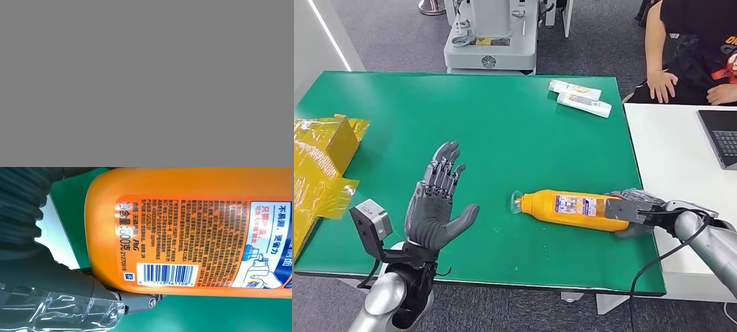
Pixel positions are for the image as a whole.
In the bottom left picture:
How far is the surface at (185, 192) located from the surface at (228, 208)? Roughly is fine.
2 cm

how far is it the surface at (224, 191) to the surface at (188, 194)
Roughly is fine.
2 cm

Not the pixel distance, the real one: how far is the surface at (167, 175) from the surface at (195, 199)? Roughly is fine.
2 cm

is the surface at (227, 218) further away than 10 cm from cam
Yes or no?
no

